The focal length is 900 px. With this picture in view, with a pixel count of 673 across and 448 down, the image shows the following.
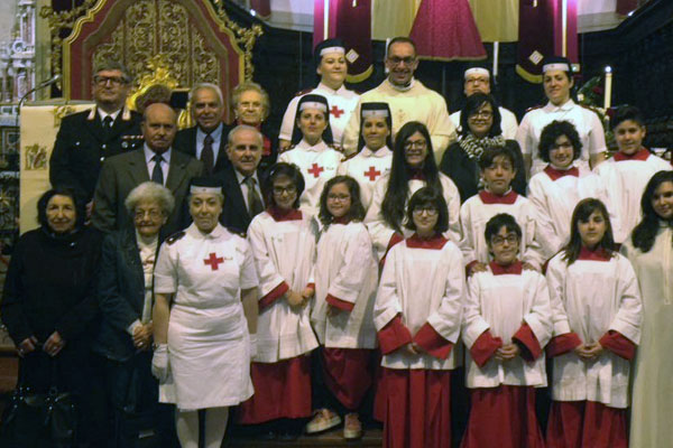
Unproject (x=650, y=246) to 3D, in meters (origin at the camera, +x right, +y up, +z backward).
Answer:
(1.65, -0.12, -4.72)

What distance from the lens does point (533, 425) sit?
463 centimetres

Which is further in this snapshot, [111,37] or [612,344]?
[111,37]

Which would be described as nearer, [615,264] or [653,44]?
[615,264]

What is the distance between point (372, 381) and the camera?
5.11 metres

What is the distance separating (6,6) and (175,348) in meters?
5.33

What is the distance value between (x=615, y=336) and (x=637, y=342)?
13 centimetres

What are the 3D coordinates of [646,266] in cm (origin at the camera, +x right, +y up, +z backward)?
(163, -22, -472)

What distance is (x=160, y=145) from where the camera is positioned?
198 inches

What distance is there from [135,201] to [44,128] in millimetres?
1429

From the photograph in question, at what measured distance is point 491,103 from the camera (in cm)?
530

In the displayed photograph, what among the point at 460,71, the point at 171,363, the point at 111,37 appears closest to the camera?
the point at 171,363

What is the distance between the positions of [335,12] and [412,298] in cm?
496

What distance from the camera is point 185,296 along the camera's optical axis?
4477 millimetres

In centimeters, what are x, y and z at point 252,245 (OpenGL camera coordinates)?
(-46, -12, -492)

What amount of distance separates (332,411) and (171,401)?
1.00 m

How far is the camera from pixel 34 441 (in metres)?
4.47

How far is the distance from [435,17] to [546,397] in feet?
16.3

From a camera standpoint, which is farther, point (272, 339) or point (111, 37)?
point (111, 37)

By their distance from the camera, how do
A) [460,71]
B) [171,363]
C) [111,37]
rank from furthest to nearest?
[460,71]
[111,37]
[171,363]

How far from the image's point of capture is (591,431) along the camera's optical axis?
4.64 meters

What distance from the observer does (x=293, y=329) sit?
4926 mm

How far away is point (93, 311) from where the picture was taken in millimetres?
4645
